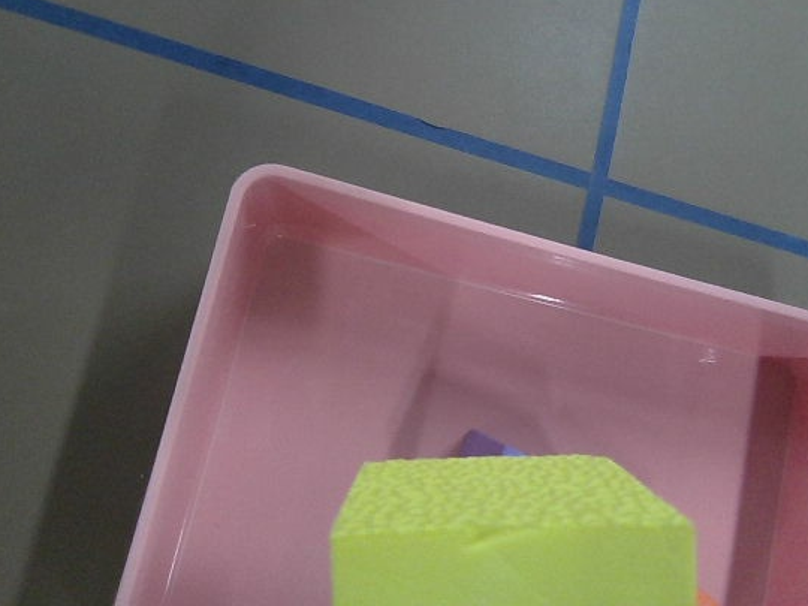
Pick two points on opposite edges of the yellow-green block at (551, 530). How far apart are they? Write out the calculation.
Actual span ≈ 5.4 cm
Edges: (332, 530), (693, 530)
Span in the image = 693 − 332 = 361 px
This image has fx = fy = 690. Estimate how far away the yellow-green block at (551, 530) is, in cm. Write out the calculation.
Depth = focal length × actual span ÷ span in the image = 690 × 5.4 ÷ 361 = 10.3 cm
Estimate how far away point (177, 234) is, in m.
0.330
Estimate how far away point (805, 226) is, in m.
0.410
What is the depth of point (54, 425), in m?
0.309
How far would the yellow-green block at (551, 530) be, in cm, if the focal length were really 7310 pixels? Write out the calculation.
Depth = focal length × actual span ÷ span in the image = 7310 × 5.4 ÷ 361 = 109.3 cm
